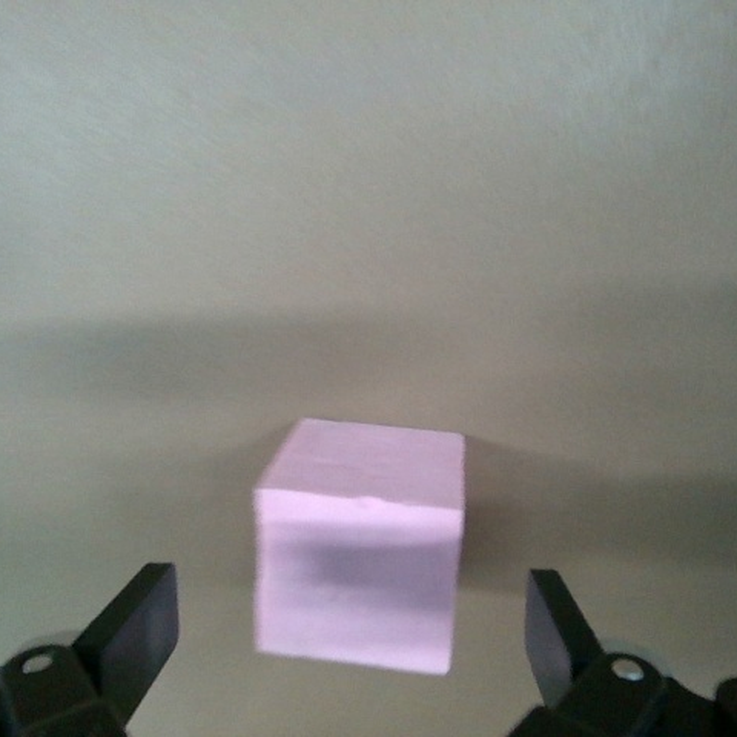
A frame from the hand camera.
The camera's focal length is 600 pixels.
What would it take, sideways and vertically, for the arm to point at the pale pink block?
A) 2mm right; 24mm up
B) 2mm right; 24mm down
A) 2mm right; 24mm up
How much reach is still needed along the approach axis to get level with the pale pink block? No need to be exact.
11mm
